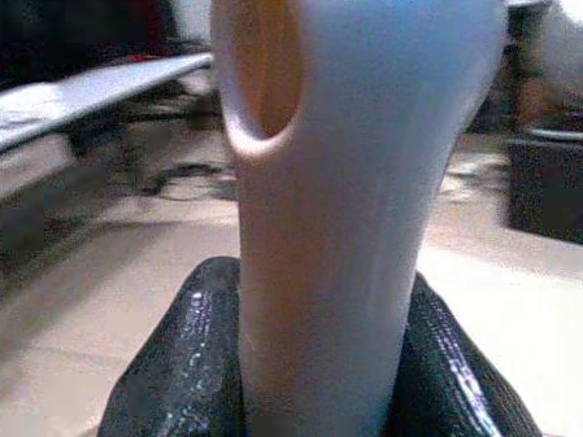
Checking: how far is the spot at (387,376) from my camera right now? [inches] Approximately 2.5 inches
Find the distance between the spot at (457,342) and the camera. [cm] Approximately 7.0 centimeters
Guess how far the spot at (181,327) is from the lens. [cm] Approximately 6.6 centimeters
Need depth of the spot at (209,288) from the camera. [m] Approximately 0.072 meters
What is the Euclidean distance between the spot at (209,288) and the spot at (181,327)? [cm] Approximately 0.8 centimeters
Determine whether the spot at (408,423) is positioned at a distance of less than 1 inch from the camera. No
